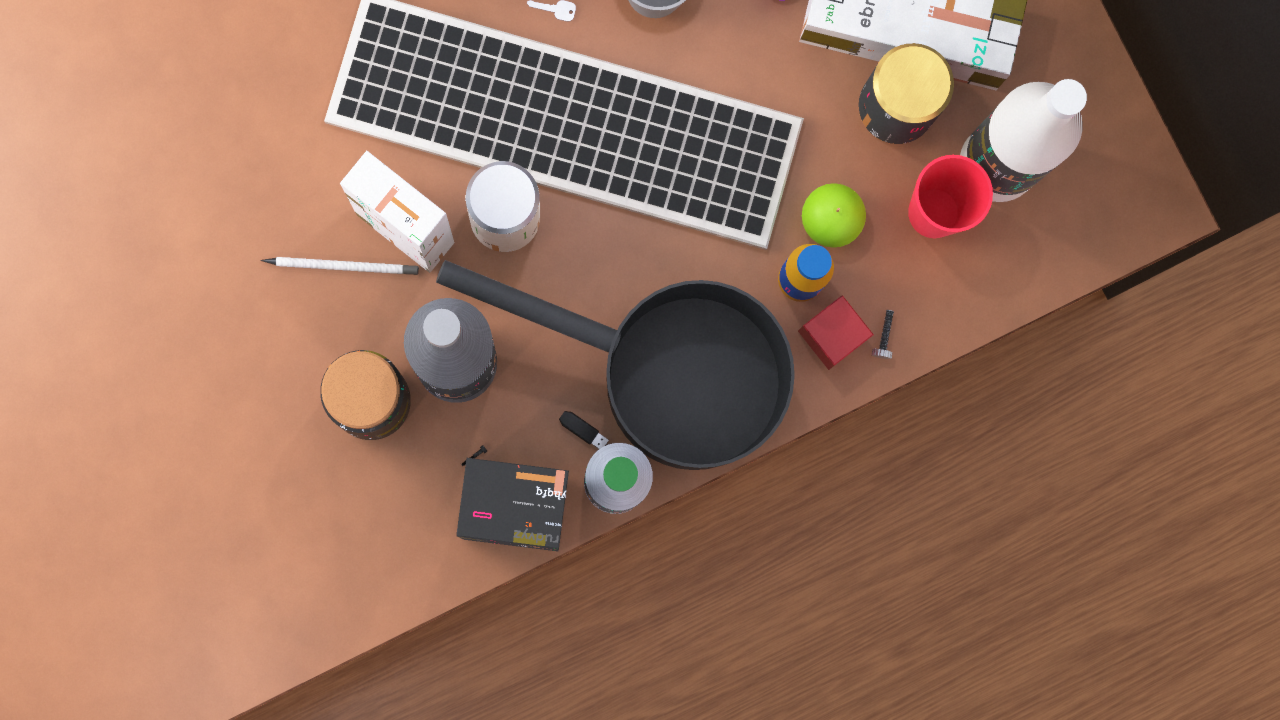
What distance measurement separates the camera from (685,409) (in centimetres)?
218.3

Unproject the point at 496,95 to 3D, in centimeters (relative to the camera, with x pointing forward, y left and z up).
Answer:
(219.1, 13.5, 24.9)

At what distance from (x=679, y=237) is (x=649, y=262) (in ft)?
0.122

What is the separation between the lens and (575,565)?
2.791 meters

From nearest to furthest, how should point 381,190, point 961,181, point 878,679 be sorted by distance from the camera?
point 381,190 < point 961,181 < point 878,679

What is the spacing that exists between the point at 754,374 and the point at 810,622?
685 millimetres

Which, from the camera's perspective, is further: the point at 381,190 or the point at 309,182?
the point at 309,182

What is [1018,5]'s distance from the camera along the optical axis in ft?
7.097

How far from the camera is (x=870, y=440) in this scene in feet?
9.249

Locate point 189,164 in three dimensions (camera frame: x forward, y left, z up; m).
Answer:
(2.191, 0.425, 0.184)

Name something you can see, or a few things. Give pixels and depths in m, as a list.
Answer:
- pen (343,265): 2.179 m
- bottle (451,349): 1.925 m

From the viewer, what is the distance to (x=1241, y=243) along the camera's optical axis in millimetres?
2860

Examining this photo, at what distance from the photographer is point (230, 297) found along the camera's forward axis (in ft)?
7.154

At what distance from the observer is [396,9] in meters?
2.199

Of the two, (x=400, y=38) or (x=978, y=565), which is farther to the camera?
(x=978, y=565)

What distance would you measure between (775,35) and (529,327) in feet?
1.202

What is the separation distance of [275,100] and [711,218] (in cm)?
42.8

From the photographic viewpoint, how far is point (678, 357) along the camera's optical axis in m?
2.187
